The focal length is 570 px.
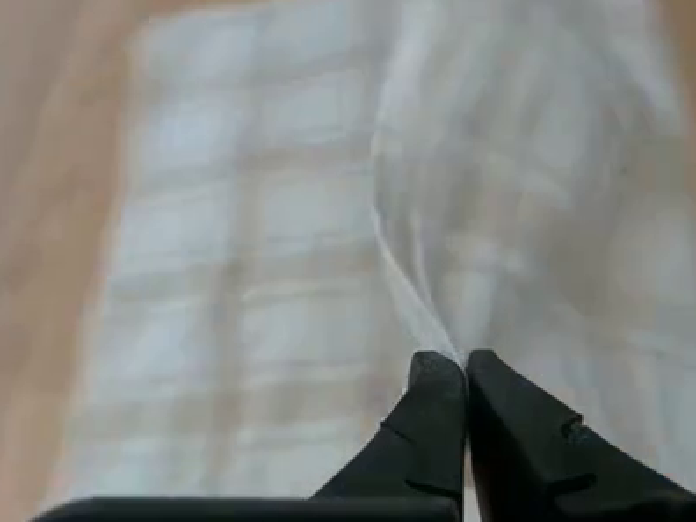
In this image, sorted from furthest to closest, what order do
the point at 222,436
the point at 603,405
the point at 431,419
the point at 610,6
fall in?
the point at 610,6 → the point at 222,436 → the point at 603,405 → the point at 431,419

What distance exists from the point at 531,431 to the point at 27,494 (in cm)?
29.9

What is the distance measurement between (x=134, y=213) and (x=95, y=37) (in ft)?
0.589

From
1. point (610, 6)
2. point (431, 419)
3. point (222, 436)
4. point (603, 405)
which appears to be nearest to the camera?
point (431, 419)

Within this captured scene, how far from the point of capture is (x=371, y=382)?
0.264 meters

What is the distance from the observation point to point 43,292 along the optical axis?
349 mm

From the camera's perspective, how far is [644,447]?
0.218 meters

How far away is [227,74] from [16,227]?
165 millimetres

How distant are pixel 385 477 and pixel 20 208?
0.395m

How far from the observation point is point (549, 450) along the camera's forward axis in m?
0.064

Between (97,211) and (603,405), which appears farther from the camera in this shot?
(97,211)

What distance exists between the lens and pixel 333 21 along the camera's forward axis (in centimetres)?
39.4

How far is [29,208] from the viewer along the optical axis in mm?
386

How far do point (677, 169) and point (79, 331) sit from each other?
331 mm

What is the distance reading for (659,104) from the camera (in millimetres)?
296

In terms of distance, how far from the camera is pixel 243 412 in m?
0.278

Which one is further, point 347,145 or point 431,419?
point 347,145

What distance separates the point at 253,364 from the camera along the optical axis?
289 millimetres

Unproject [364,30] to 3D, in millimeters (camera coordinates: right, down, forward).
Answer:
(12, -150, 381)

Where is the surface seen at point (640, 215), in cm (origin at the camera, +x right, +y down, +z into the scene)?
(14.5, -2.3, 27.0)

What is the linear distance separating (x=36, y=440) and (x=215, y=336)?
10.5 centimetres

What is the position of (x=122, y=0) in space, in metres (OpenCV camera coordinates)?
(-0.174, -0.201, 0.470)

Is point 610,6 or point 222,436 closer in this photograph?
point 222,436
